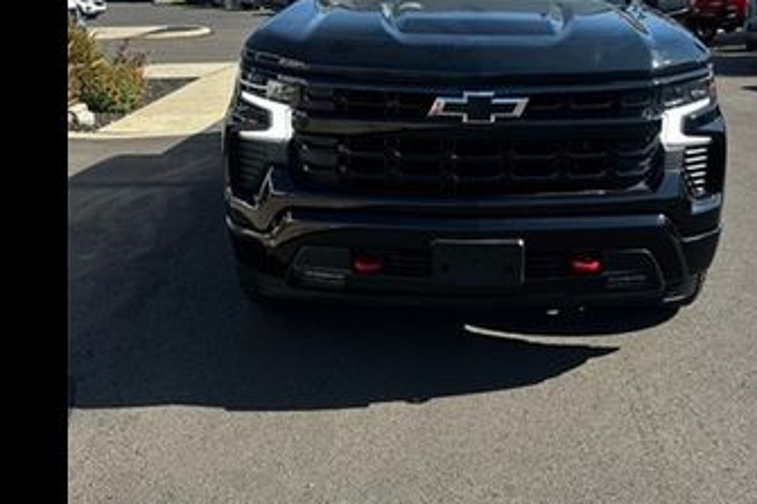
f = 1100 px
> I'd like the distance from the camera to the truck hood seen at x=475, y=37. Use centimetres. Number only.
468.2
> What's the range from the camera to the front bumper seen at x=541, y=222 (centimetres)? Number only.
437.9
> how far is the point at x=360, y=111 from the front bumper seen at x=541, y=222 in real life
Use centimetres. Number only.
86.0
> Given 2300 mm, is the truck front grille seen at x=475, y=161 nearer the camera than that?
No
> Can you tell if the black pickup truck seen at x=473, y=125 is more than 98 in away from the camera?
Yes
